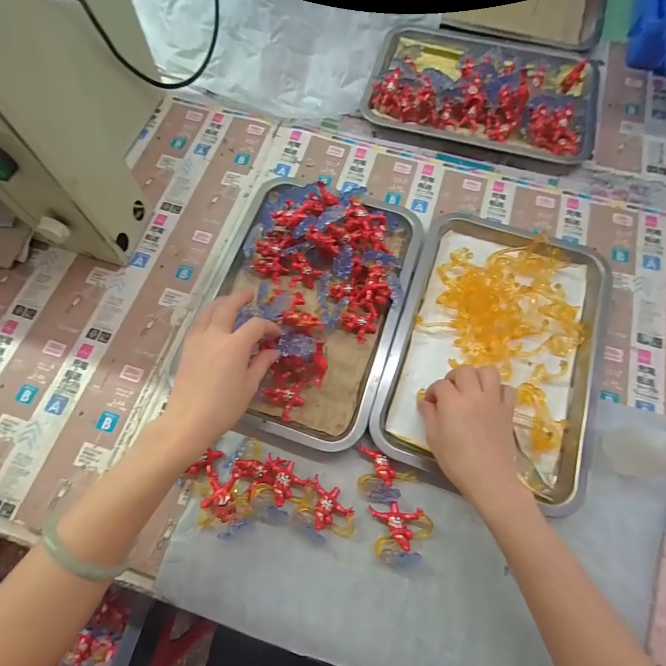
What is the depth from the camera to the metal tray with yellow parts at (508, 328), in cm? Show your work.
Edges: (502, 223), (431, 473)
Real size across the view: about 28.5 cm
Size in the image = sqrt((502 - 431)^2 + (473 - 223)^2) = 260 px
Focal length: about 350 px
Distance from the camera = focal length * real size / size in the image = 350 * 28.5 / 260 = 38.4 cm
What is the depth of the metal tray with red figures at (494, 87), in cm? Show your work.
Edges: (374, 71), (597, 115)
Real size across the view: about 32.2 cm
Size in the image = sqrt((597 - 374)^2 + (115 - 71)^2) = 227 px
Distance from the camera = focal length * real size / size in the image = 350 * 32.2 / 227 = 49.6 cm
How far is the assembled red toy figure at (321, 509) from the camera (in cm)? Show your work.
Edges: (304, 487), (353, 531)
Real size across the view: about 6.2 cm
Size in the image = sqrt((353 - 304)^2 + (531 - 487)^2) = 66 px
Distance from the camera = focal length * real size / size in the image = 350 * 6.2 / 66 = 32.9 cm
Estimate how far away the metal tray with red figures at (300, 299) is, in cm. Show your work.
Edges: (346, 192), (272, 435)
Real size across the view: about 28.3 cm
Size in the image = sqrt((346 - 272)^2 + (435 - 192)^2) = 254 px
Distance from the camera = focal length * real size / size in the image = 350 * 28.3 / 254 = 39.0 cm
